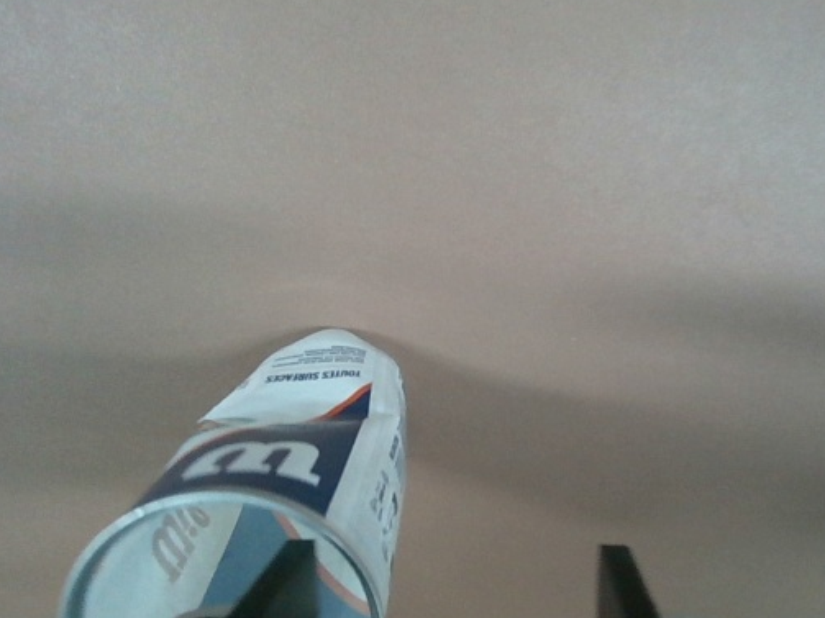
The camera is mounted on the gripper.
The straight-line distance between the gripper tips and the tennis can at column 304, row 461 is 5 centimeters.
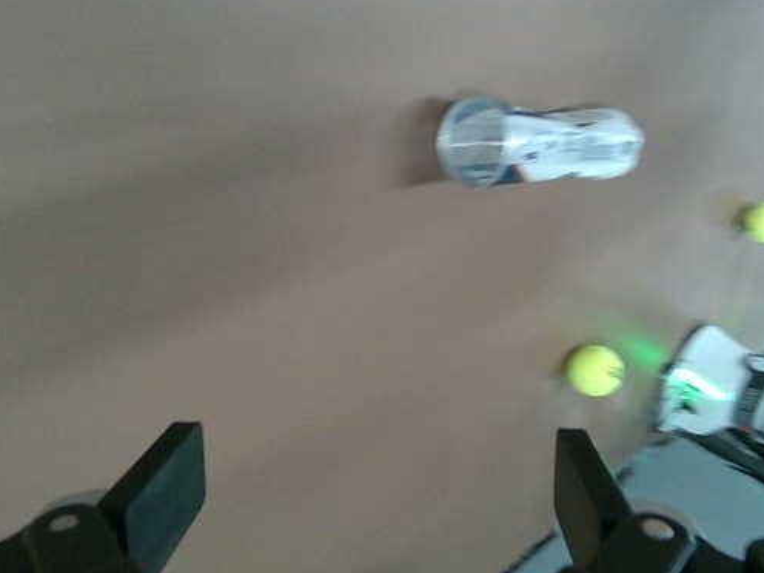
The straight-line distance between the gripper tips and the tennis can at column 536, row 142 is 36 centimeters.
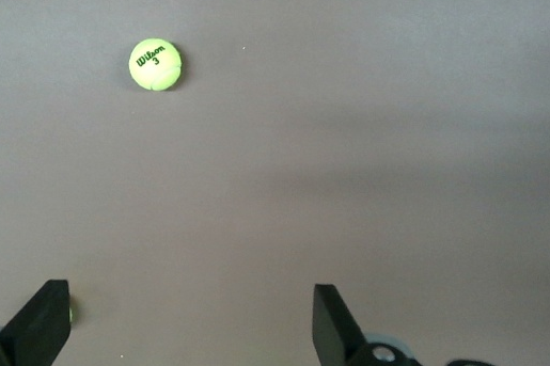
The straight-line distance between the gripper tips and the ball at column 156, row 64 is 41 centimeters.
